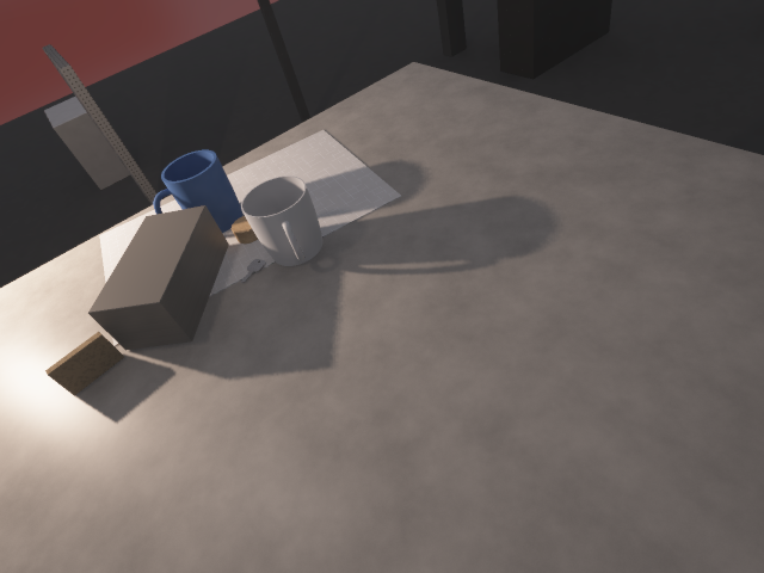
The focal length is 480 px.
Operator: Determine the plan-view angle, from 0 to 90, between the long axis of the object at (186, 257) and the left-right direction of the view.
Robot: 89°.
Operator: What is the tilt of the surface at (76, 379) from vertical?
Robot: 0°.
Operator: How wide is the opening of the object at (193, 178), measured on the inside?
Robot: 8.3 cm.
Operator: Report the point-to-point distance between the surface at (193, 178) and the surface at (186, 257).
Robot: 14.7 cm.
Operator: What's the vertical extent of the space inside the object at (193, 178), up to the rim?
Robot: 11.0 cm.
